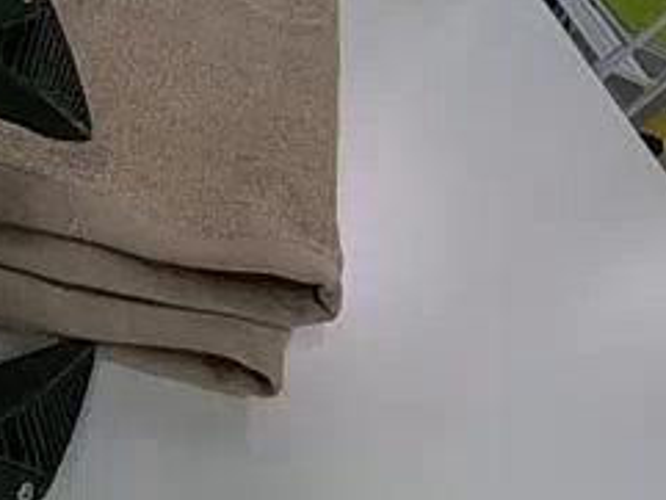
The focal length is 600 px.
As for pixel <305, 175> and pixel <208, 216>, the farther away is pixel <305, 175>.
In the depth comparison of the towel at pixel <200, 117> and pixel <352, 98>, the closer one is the towel at pixel <200, 117>.
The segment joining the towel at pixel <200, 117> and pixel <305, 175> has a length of 0.05 meters.
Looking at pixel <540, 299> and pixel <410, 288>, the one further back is pixel <540, 299>.
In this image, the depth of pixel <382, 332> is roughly 0.27 meters.
